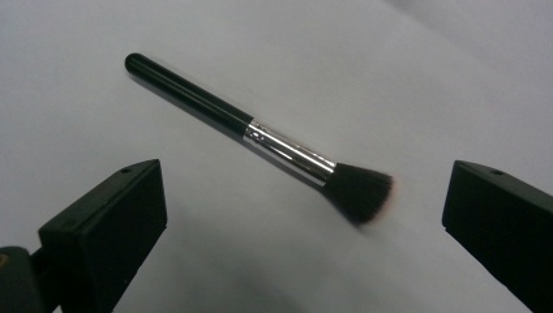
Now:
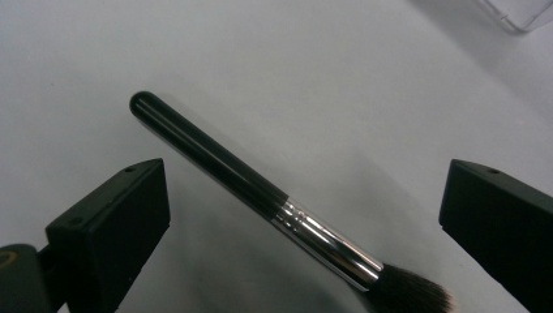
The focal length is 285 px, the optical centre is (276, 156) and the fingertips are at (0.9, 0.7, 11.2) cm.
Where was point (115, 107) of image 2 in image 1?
[113, 72]
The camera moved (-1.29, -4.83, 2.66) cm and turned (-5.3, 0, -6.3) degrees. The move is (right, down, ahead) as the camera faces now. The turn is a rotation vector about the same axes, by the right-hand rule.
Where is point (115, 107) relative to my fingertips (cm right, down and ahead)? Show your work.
Same point in image 1: (113, 72)
Lens distortion: small
With the camera's turn undone = (113, 72) rotated by (5.3, 0, 6.3) degrees = (119, 24)
Disparity in y = 24 - 107 = -83 px
Pixels from centre = 24 - 156 = -132 px
Depth = (focal length * move down - pixels from centre * move ahead) / disparity = (285 * (-4.83) - (-132) * 2.66) / (-83) = (-1376.55 - (-351.12)) / (-83) = -1025.43 / (-83) = 12.4 cm
Right of the camera = (x - centre x) * depth / focal length = (115 - 276) * 12.4 / 285 = -7.0 cm
Down from the camera = (y - centre y) * depth / focal length = (107 - 156) * 12.4 / 285 = -2.1 cm
Offset = (right, down, depth) - fingertips = (-7.0, -2.1, 12.4) - (0.9, 0.7, 11.2) = (-7.9, -2.8, 1.2) cm
Between the fingers? no
